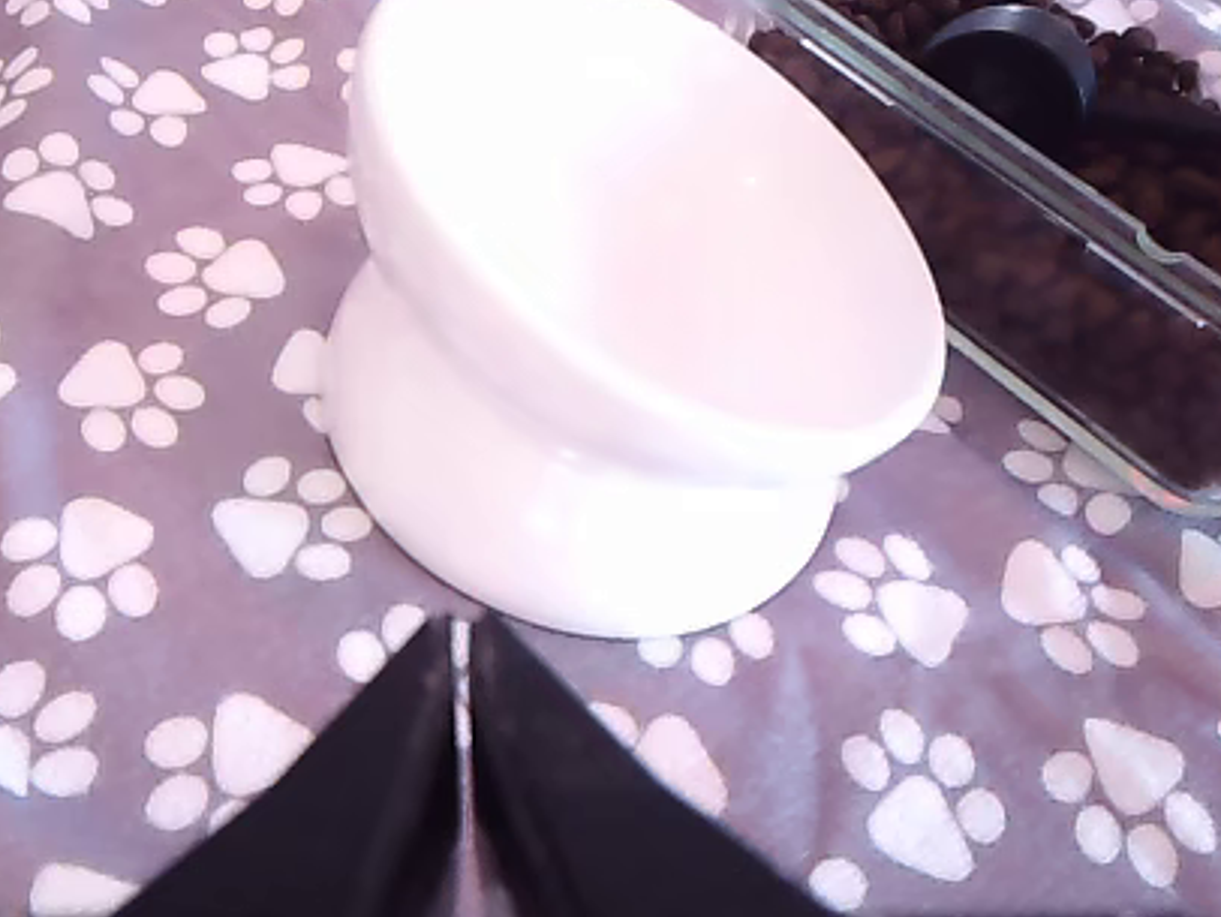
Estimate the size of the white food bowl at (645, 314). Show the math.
Actual size ≈ 13.7 cm
Opposite edges: (389, 533), (769, 66)
Size in pixels = √((769 - 389)² + (533 - 66)²) = 602 px
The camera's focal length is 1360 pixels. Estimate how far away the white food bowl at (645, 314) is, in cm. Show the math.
Depth = focal length × actual size / size in pixels = 1360 × 13.7 / 602 = 31.0 cm
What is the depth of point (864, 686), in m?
0.280
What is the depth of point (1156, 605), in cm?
30.2
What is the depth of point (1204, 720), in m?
0.283
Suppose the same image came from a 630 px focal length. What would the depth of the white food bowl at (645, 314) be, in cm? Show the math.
Depth = focal length × actual size / size in pixels = 630 × 13.7 / 602 = 14.3 cm
